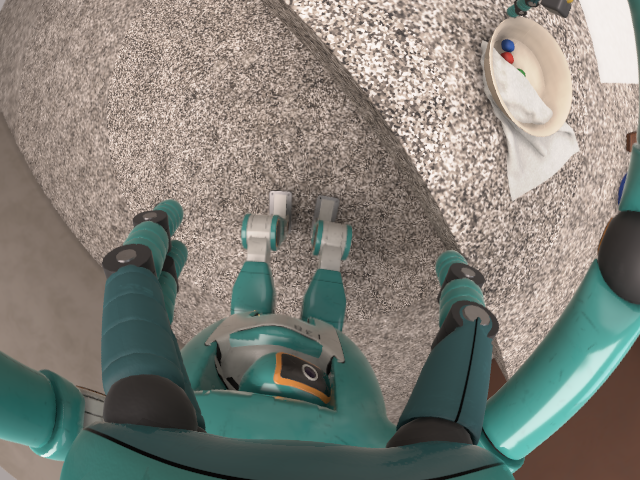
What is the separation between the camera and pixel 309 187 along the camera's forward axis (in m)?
1.108

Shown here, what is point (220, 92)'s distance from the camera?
0.916m

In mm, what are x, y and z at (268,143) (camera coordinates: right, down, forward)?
(-212, -398, 1022)

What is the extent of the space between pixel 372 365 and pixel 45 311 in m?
2.079

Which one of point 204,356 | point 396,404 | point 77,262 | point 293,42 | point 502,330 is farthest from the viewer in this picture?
point 396,404

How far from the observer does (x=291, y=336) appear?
0.355 meters

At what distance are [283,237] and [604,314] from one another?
84.0cm

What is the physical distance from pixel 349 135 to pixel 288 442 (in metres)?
1.083

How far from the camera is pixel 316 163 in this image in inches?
41.78

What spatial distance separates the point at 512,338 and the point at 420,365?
1.282 metres

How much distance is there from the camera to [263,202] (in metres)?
1.138

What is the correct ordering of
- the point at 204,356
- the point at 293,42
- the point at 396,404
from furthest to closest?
the point at 396,404
the point at 293,42
the point at 204,356

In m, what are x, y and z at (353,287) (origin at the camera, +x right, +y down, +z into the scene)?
(0.174, 0.247, 1.343)

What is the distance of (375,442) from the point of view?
0.229m

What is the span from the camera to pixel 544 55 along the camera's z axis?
254 millimetres

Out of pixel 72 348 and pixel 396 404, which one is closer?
pixel 72 348

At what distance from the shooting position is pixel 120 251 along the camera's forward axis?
0.222 ft

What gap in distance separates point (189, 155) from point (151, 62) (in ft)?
1.648

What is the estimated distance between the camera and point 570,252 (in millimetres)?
450

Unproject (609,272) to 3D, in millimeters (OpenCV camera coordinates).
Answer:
(256, 29, 128)

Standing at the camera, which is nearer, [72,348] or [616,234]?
[616,234]

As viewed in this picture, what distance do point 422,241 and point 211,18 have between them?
141.6 centimetres

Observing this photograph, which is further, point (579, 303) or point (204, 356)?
point (204, 356)
